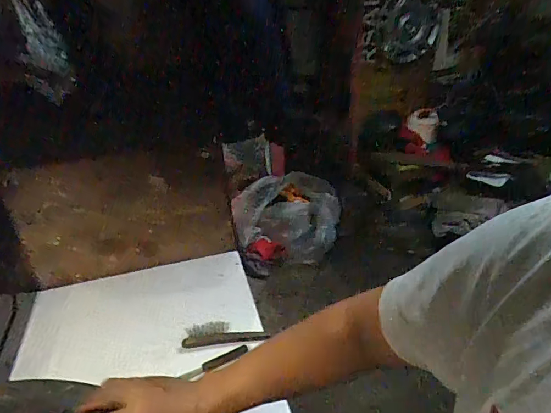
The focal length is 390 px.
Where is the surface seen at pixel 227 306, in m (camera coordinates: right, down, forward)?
(-0.117, 0.241, 0.950)

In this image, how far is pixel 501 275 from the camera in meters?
0.251

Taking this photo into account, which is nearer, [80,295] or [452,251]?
[452,251]

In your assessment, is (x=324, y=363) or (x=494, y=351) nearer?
(x=494, y=351)

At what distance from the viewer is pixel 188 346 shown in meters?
0.862

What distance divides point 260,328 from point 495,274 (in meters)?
0.699

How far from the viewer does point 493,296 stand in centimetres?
25.5

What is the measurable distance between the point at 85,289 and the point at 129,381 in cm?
58.1

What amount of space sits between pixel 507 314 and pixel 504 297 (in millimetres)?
10

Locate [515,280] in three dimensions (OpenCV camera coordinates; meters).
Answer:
(0.146, 0.045, 0.240)

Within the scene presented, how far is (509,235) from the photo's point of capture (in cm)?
25.9

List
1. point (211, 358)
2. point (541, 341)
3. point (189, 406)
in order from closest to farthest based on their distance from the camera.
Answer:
point (541, 341)
point (189, 406)
point (211, 358)

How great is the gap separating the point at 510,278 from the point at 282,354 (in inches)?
10.93

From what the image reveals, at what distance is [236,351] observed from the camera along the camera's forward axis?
854mm

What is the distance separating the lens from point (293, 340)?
0.452m

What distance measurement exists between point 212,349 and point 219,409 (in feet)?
1.425

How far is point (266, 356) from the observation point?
0.458m

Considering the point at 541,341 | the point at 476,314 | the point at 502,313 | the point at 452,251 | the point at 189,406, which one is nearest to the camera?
the point at 541,341

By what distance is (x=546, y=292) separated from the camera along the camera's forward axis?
22.3 centimetres

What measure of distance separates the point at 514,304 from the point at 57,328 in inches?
34.94

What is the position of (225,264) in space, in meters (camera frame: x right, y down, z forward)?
(-0.137, 0.160, 1.076)

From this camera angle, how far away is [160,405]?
1.420 ft
